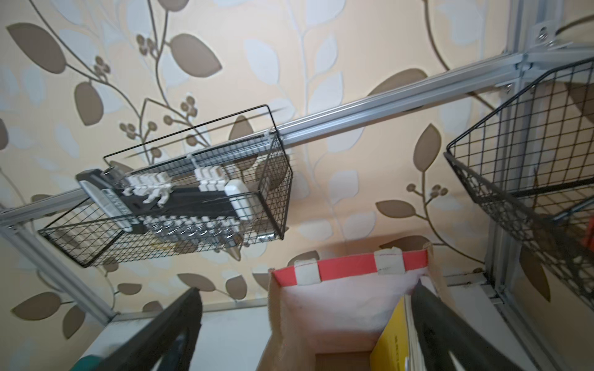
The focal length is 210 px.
jaw tips to the book @ (390, 340) forward along the gripper's pointing direction - 11 centimetres.
the book @ (390, 340) L-R distance from jaws - Right: 13 centimetres.
Camera frame vertical offset sign from the tool axis for the book @ (390, 340) - Down.
